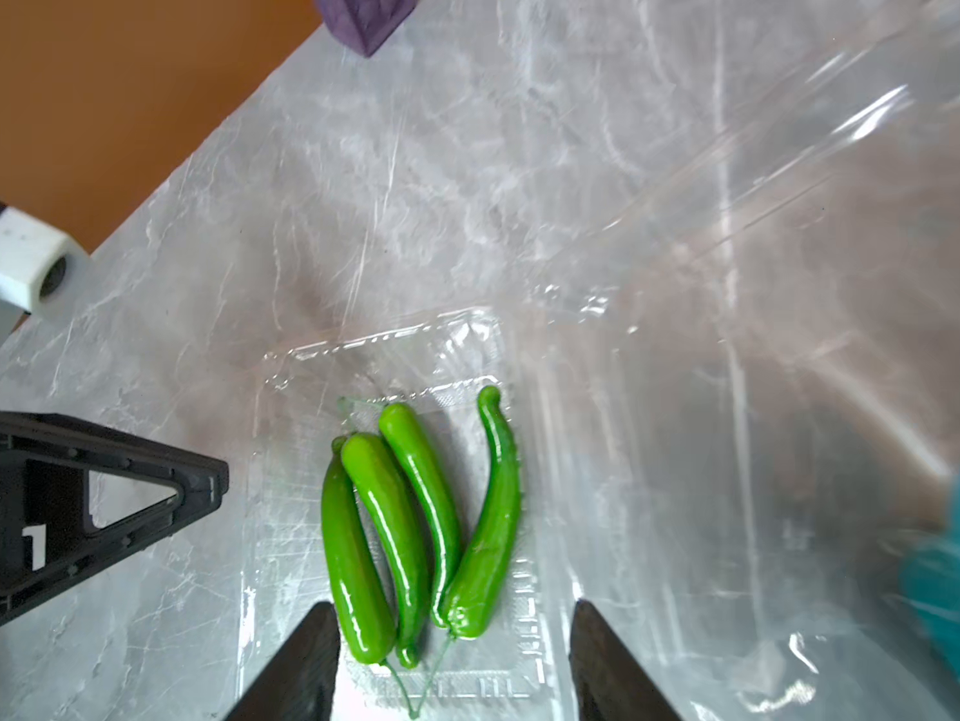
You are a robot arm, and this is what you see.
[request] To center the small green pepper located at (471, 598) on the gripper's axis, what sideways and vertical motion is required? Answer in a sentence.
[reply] Go 0.7 centimeters to the right and 7.3 centimeters down.
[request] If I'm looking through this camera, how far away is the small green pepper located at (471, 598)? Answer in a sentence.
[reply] It's roughly 18.6 centimeters from the lens.
